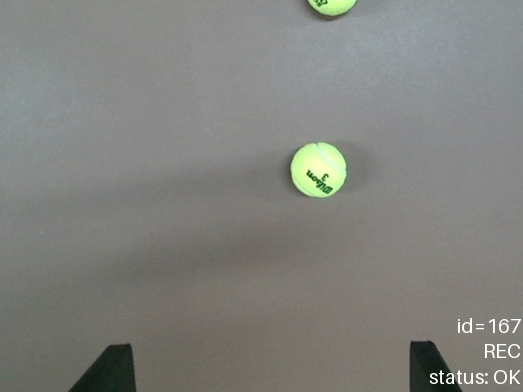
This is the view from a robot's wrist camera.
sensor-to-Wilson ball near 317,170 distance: 55.3 cm
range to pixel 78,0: 60.5 cm
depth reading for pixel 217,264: 65.4 cm
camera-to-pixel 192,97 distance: 61.2 cm
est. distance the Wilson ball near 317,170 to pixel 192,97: 19.2 cm
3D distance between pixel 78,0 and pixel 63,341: 47.1 cm
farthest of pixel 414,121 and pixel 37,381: pixel 37,381
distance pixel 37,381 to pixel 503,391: 67.4 cm
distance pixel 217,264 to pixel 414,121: 32.6 cm
